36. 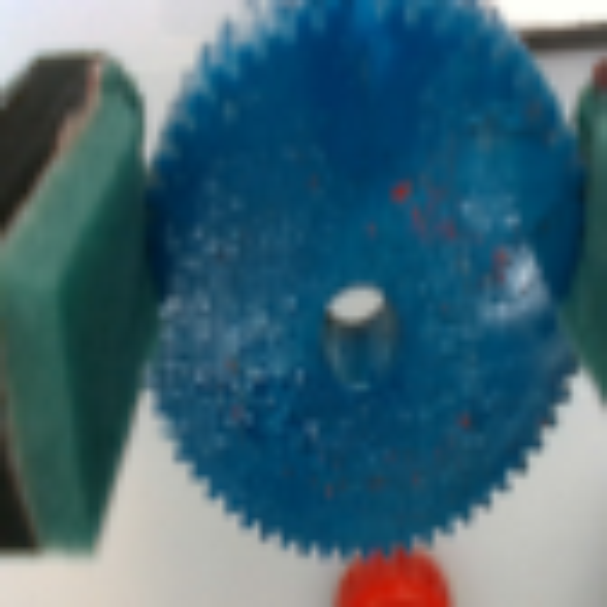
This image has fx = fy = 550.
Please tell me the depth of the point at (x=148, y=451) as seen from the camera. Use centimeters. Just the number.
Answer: 32.0
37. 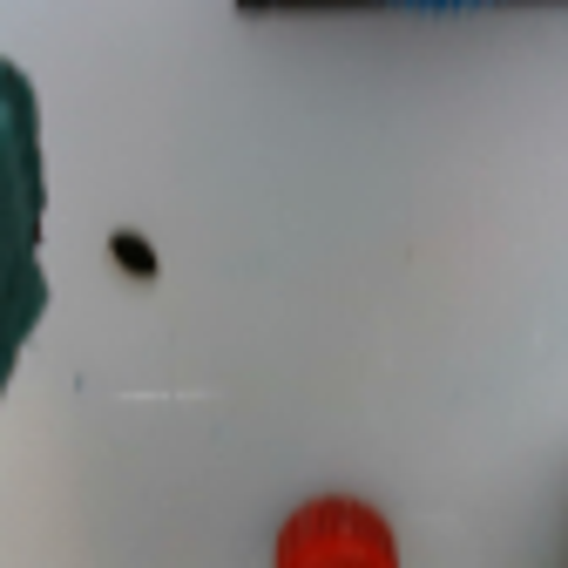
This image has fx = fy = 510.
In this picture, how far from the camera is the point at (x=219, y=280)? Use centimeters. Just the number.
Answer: 26.6
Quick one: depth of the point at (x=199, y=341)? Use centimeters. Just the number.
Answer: 27.7
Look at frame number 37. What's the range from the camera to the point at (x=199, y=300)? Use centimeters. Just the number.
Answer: 26.9
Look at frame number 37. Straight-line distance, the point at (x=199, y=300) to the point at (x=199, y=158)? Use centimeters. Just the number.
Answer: 7.4
